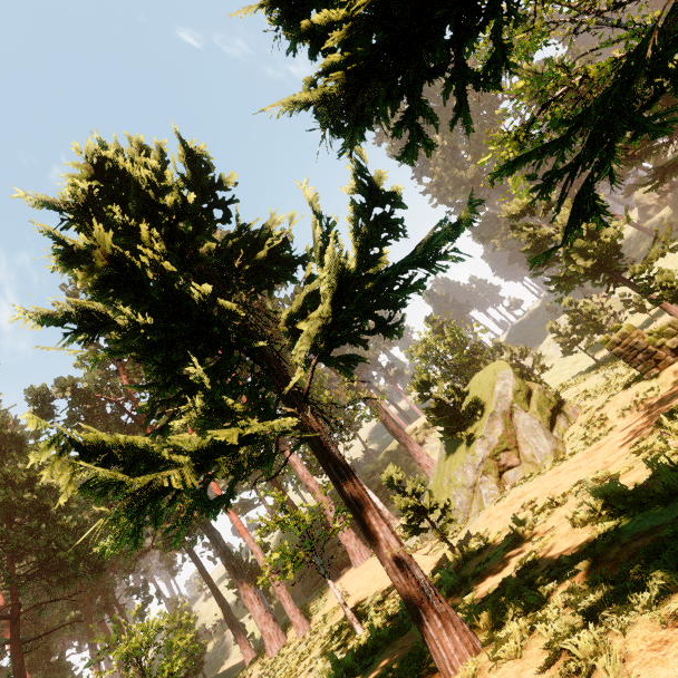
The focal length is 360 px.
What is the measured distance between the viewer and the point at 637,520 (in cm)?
482

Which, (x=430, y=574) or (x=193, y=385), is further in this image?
(x=430, y=574)

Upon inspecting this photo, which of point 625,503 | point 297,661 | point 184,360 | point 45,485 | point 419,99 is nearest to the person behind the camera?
point 419,99

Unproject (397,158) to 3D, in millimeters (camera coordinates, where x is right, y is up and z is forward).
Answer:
(553, 1711, 3380)

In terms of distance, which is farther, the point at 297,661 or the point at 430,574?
the point at 297,661

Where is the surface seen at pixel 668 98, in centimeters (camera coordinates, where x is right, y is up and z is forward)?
(2405, 1758, 2616)

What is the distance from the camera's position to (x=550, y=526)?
295 inches

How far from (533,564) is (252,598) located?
2191 centimetres

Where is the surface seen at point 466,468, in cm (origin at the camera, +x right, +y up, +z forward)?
(585, -595, 1646)

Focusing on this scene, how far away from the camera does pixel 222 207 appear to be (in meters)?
7.32

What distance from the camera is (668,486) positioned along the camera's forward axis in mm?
4817

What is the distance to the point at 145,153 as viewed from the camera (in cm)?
845

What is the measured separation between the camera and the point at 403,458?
5208 centimetres

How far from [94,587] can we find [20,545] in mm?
25110

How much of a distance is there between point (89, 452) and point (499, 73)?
16.2 feet

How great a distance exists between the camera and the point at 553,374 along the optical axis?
4882cm

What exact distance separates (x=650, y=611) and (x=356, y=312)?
153 inches

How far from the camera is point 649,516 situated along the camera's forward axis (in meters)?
4.70

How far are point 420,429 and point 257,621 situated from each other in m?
37.8

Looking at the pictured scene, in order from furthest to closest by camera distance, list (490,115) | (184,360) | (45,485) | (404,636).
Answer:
(490,115), (45,485), (404,636), (184,360)

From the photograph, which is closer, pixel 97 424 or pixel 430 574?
pixel 430 574

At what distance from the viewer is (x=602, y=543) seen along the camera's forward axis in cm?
475

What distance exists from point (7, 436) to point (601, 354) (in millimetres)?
57228
